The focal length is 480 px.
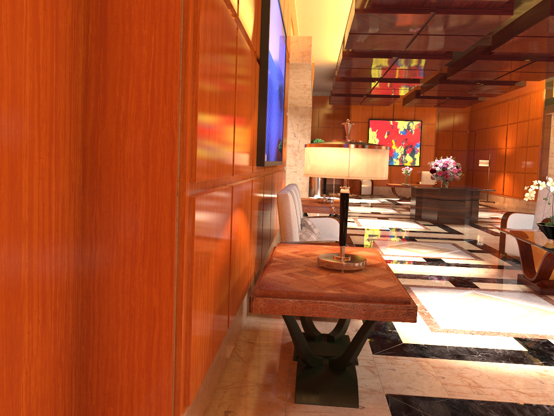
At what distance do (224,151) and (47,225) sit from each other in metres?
0.92

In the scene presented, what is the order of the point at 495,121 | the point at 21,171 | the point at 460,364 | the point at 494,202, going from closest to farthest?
the point at 21,171 < the point at 460,364 < the point at 494,202 < the point at 495,121

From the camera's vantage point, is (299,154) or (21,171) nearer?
(21,171)

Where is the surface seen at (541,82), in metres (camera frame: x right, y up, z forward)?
(7.68, 3.08, 13.91)

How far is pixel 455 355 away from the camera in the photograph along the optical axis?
300 cm

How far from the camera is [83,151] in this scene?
5.28 feet

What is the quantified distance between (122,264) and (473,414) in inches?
71.2

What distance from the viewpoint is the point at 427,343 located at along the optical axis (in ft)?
10.5

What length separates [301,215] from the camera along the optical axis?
15.3 ft

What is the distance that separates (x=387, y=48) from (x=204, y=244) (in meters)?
7.76

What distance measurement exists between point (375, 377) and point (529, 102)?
14393 millimetres

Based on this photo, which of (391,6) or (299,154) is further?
(299,154)

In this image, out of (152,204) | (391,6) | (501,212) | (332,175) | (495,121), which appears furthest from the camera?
(495,121)

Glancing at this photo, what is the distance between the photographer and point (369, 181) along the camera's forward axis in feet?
58.2

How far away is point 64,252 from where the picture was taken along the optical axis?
152cm

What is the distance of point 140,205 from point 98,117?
325 mm

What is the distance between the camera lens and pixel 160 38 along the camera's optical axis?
5.15 feet

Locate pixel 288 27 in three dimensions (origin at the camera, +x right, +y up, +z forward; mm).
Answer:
(148, 2150, 6414)

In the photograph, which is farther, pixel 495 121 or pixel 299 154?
pixel 495 121

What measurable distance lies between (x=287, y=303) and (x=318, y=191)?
14.0m

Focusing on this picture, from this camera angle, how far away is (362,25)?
7.35m

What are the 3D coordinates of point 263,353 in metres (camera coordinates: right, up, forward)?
(-0.08, -1.00, 2.93)

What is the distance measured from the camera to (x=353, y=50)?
9.60 meters
